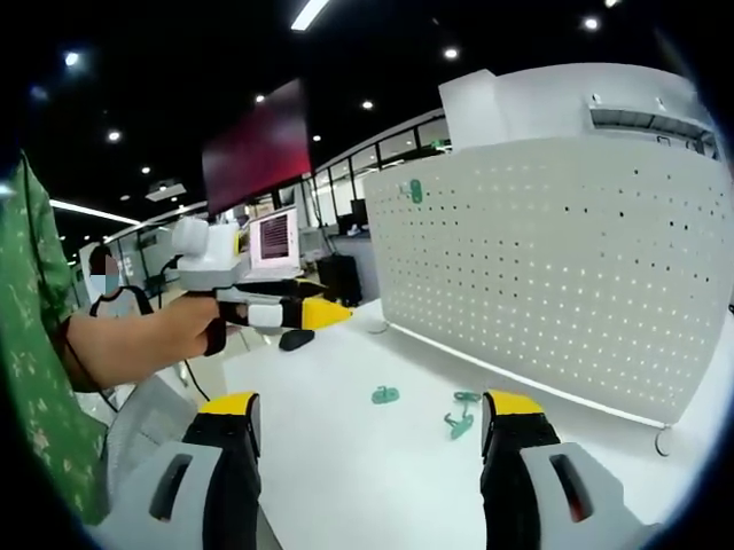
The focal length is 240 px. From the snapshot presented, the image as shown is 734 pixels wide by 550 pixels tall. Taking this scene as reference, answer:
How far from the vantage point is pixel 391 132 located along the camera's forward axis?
3.811 meters

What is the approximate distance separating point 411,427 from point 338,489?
0.138m

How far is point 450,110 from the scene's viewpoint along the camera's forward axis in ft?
7.294

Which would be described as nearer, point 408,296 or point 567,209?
point 567,209

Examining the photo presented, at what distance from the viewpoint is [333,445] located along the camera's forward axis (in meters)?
0.289

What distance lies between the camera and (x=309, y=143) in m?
0.592

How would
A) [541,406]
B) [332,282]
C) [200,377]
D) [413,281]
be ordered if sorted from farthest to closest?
[332,282] → [200,377] → [413,281] → [541,406]

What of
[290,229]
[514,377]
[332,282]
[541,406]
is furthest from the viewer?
[332,282]

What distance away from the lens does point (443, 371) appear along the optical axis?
0.410 metres

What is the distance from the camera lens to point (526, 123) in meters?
1.756

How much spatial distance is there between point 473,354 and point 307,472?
0.345m

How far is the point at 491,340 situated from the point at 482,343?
21 mm

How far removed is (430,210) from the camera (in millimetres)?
398

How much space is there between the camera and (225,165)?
2.406 feet

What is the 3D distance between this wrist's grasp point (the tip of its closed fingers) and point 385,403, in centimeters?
27.2

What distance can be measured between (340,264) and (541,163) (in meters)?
2.540

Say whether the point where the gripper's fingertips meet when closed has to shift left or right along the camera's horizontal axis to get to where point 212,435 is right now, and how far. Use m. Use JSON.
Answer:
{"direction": "left", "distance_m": 0.068}

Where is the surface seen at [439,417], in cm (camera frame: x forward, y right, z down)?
(31.1, 10.3, 20.0)

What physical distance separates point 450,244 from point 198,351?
393 mm

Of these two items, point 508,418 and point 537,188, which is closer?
point 508,418

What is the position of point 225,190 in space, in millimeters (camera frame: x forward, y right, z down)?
(773, -567, -362)

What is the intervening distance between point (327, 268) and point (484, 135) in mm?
2363

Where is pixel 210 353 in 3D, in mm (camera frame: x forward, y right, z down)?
(225, -183, 80)

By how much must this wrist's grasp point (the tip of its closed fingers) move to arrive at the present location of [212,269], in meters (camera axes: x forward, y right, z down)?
(0.069, -0.162, -0.068)

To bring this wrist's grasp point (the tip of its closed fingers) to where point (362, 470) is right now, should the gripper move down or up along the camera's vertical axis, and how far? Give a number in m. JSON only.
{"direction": "down", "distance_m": 0.184}

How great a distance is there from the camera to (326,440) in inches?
11.75

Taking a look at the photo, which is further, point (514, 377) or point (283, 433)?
point (514, 377)
